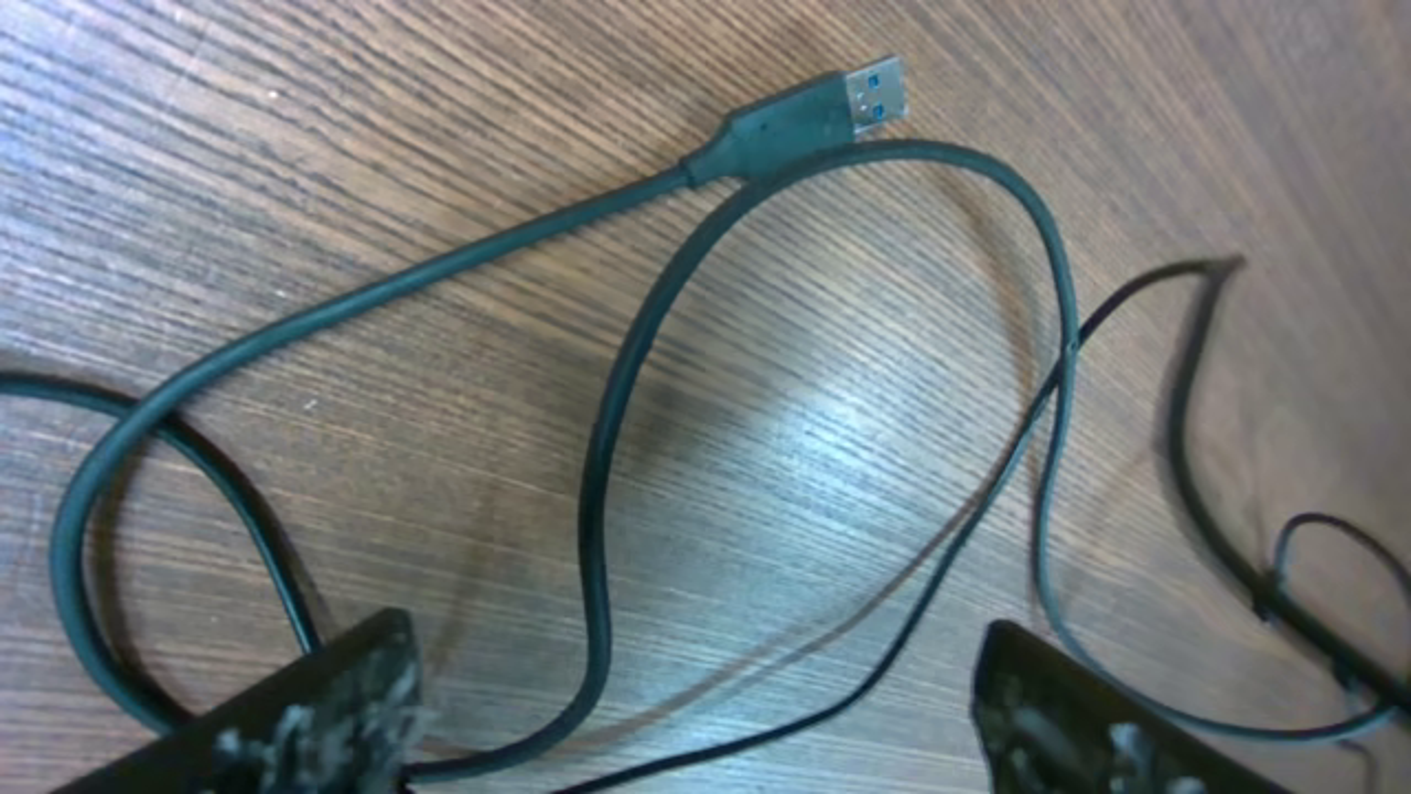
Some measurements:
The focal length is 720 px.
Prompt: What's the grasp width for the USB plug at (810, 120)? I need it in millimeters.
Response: 13 mm

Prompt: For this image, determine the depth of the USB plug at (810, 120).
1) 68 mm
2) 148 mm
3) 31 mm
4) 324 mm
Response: 2

